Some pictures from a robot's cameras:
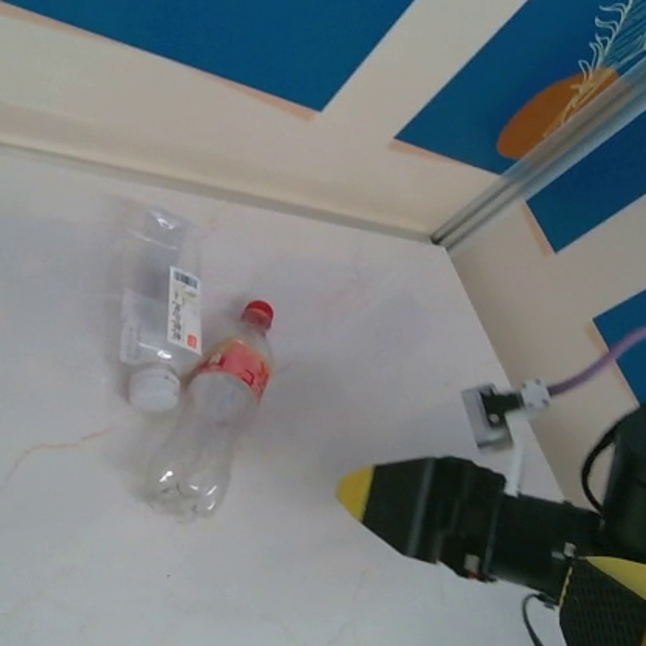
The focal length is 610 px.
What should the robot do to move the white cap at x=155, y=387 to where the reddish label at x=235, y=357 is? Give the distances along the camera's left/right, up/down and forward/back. 0.063 metres right, then 0.024 metres up, then 0.038 metres forward
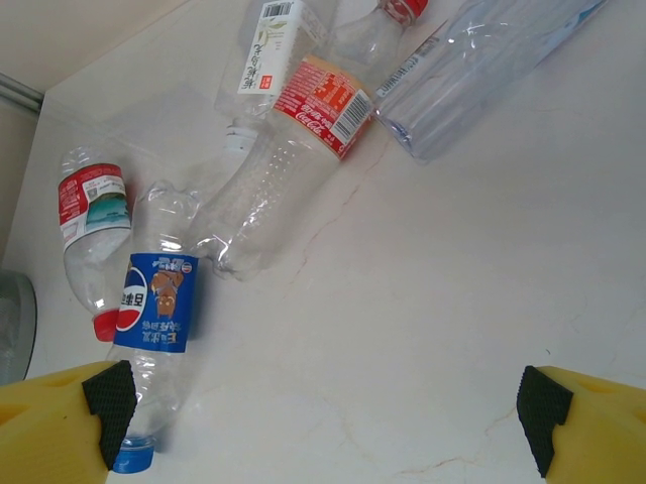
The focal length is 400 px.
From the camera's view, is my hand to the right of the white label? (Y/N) Y
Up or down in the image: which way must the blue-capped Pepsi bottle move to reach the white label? up
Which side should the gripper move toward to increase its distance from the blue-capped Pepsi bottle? right
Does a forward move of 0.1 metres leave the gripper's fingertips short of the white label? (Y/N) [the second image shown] Y
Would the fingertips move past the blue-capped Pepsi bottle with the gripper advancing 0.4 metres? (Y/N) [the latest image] Y
